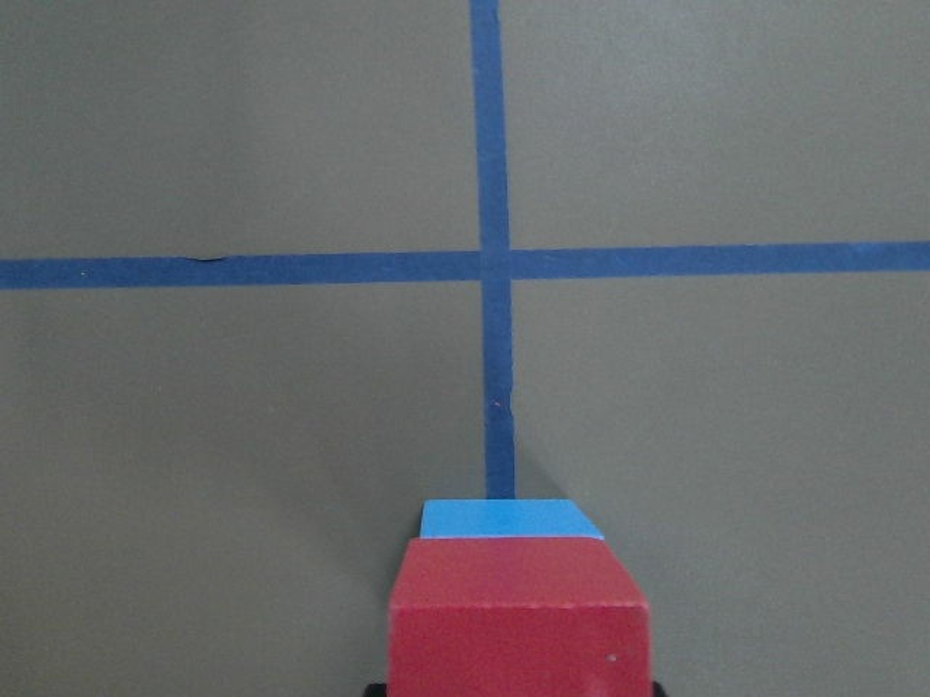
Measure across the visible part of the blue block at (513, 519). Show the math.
Physical size: about 5.0 cm
Edge pixels: (422, 519), (587, 519)
Size in pixels = 587 - 422 = 165 px
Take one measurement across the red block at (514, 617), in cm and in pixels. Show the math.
Physical size: about 5.0 cm
Edge pixels: (391, 617), (648, 617)
Size in pixels = 648 - 391 = 257 px
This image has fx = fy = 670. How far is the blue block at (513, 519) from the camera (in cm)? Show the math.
Distance = focal length * physical size / size in pixels = 670 * 5.0 / 165 = 20.3 cm
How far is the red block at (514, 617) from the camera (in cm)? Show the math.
Distance = focal length * physical size / size in pixels = 670 * 5.0 / 257 = 13.0 cm
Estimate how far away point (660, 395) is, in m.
0.228
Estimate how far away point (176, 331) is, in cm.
22.6
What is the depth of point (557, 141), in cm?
22.8
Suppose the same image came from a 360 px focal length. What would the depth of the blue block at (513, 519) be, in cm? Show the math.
Distance = focal length * physical size / size in pixels = 360 * 5.0 / 165 = 10.9 cm
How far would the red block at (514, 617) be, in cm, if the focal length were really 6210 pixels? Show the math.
Distance = focal length * physical size / size in pixels = 6210 * 5.0 / 257 = 120.8 cm
